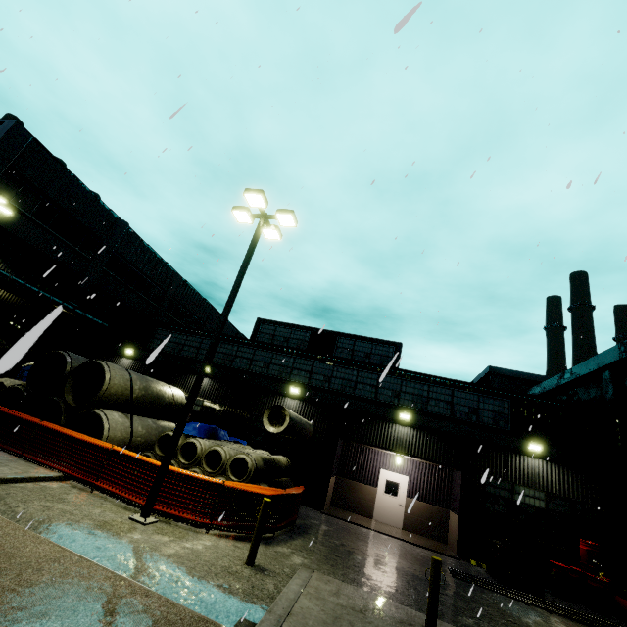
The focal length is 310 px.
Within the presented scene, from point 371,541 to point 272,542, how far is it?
210 inches

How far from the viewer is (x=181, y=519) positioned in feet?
27.1

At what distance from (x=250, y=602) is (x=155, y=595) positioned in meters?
1.63

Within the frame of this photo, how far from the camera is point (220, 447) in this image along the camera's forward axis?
1194 centimetres

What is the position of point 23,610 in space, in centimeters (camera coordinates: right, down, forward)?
(-384, 393, 414)

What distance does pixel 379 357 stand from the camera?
69.6 feet

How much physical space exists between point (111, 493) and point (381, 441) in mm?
11860

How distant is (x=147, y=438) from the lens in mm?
13359

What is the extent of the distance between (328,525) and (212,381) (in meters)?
10.4

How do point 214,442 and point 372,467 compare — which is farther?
point 372,467

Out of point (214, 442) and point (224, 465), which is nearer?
point (224, 465)

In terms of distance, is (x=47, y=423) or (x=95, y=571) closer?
(x=95, y=571)

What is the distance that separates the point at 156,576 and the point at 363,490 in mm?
13585

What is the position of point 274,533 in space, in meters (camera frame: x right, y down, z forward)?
(-1.18, 6.71, 9.57)

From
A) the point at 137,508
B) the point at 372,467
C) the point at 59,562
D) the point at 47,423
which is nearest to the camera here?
the point at 59,562

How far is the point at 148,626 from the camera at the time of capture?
14.8 ft

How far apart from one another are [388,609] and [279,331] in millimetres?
18088

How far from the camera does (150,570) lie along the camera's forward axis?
5809 millimetres

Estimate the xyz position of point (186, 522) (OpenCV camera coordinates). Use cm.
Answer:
(-333, 549, 823)

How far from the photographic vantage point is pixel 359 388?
17.6m

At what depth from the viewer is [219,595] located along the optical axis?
18.3 feet

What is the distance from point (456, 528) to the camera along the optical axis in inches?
564

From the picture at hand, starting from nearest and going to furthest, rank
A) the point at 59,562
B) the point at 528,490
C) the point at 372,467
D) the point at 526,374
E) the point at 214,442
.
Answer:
1. the point at 59,562
2. the point at 214,442
3. the point at 528,490
4. the point at 372,467
5. the point at 526,374
